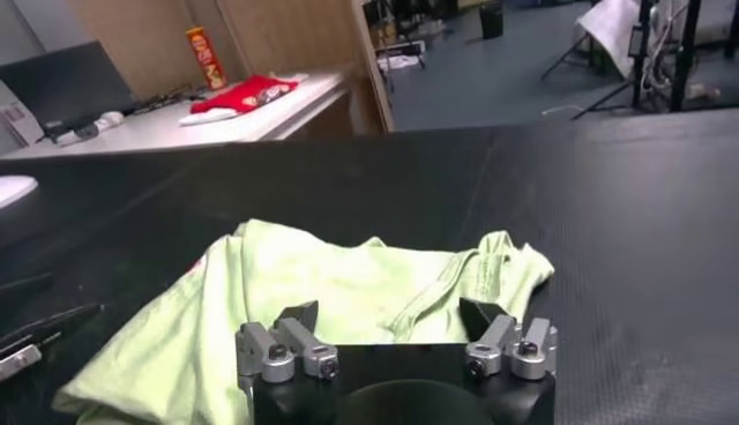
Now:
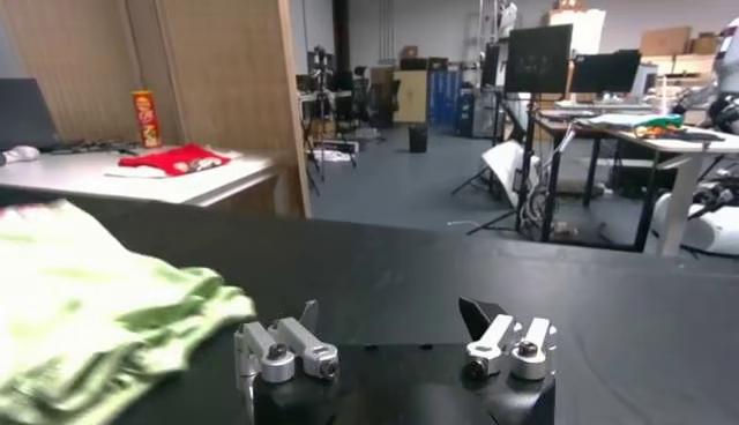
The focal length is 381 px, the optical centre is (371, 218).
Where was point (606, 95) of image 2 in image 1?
out of view
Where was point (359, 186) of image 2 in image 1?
[434, 89]
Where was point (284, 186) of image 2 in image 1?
[359, 101]
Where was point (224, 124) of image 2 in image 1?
[283, 46]
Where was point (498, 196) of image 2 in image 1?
[601, 70]
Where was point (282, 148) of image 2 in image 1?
[348, 59]
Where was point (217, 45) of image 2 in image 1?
out of view
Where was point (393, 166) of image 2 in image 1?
[467, 60]
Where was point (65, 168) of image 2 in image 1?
[148, 126]
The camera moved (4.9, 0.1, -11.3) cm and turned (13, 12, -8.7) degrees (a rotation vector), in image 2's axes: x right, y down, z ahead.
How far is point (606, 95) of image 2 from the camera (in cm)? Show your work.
Match in image 1: out of view, so can't triangulate
Depth by eye ≈ 341.2 cm
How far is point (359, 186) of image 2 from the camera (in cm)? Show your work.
Match in image 1: (434, 89)
Lens distortion: small
Without the rotation = (434, 89) rotated by (-13, -12, 8.7) degrees = (364, 185)
Parallax in x = 364 - 359 = 5 px, too small to triangulate
Depth by eye ≈ 378.7 cm
